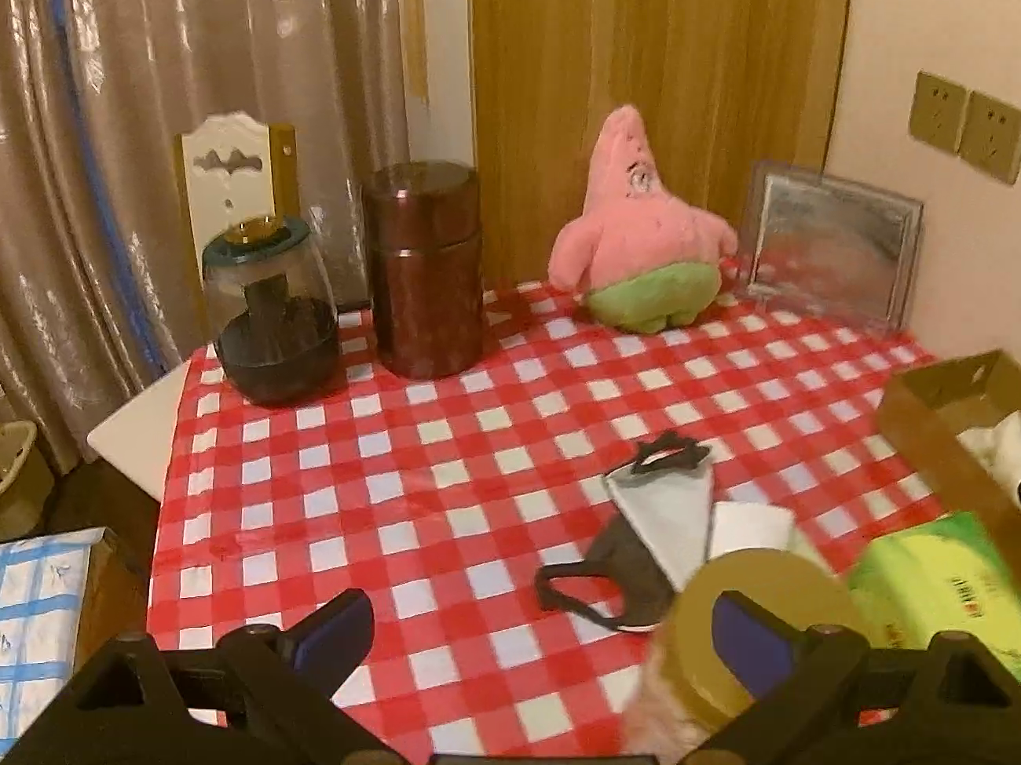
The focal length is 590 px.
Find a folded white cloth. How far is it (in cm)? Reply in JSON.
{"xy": [752, 528], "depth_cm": 39.0}
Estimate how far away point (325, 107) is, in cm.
110.0
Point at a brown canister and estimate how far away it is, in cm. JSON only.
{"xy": [426, 269], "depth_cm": 48.3}
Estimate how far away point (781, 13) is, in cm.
51.8
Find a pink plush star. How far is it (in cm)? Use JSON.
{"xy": [638, 230], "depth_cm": 53.7}
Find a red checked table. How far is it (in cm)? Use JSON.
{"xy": [403, 477], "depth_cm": 46.0}
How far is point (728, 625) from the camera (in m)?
0.125
